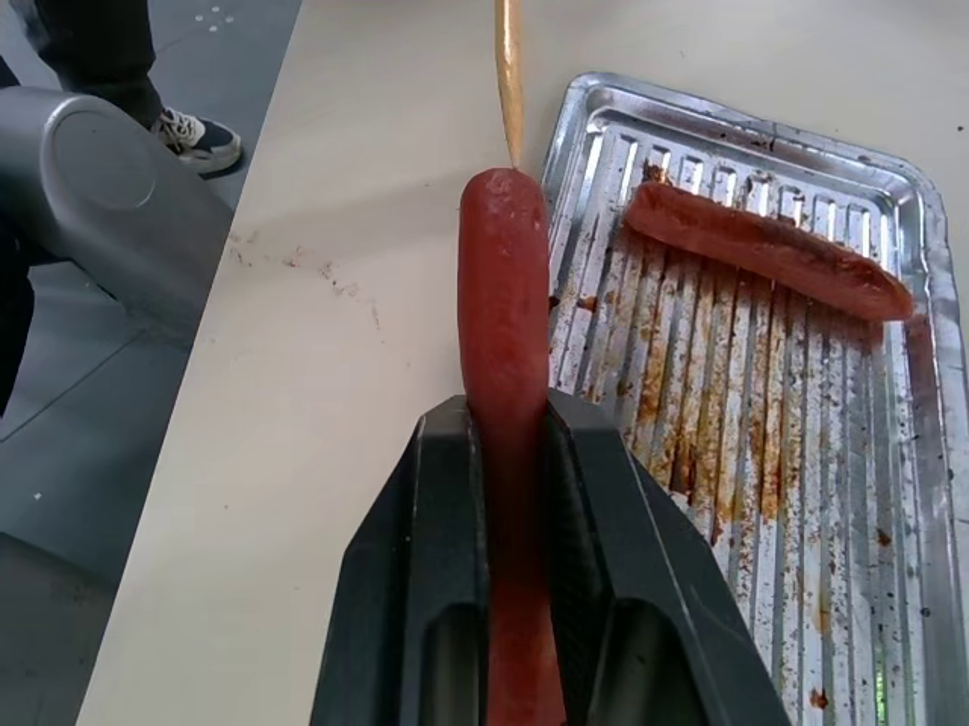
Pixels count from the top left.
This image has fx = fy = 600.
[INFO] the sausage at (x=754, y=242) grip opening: 17 mm
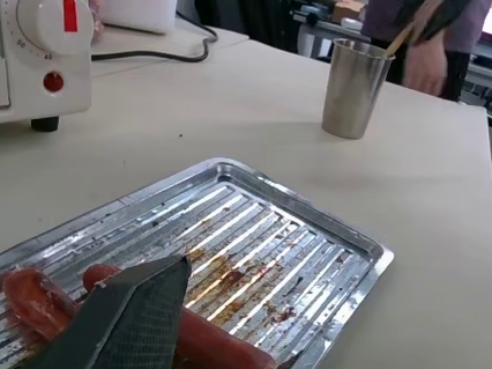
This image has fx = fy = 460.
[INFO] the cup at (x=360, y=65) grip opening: 51 mm
